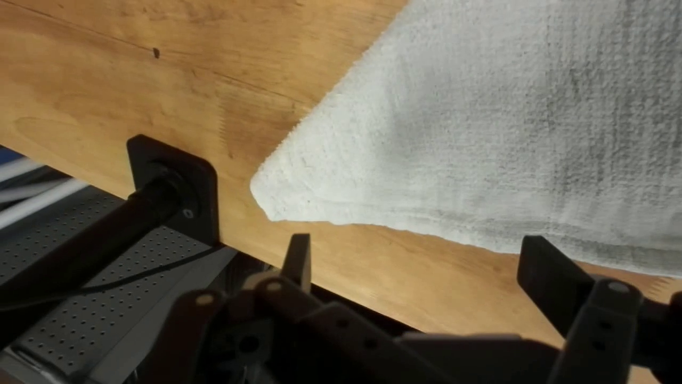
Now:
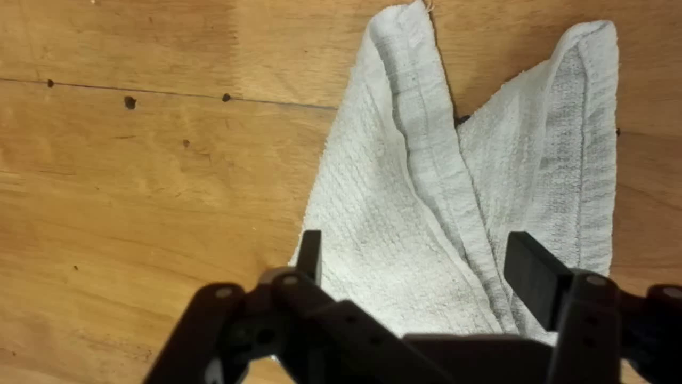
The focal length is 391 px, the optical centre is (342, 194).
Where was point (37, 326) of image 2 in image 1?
out of view
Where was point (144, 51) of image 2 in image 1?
out of view
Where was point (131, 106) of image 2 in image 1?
out of view
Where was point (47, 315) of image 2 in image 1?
out of view
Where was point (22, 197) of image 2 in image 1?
out of view
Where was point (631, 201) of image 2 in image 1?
out of view
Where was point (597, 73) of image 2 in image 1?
out of view
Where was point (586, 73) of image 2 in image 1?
out of view
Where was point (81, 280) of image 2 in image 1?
out of view
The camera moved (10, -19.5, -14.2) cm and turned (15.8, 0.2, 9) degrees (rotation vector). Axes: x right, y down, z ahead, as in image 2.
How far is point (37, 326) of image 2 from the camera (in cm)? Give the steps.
Same point in image 1: out of view, so can't triangulate
Depth ~ 40.1 cm
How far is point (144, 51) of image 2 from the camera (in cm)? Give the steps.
Same point in image 1: out of view, so can't triangulate
Depth ~ 24.8 cm
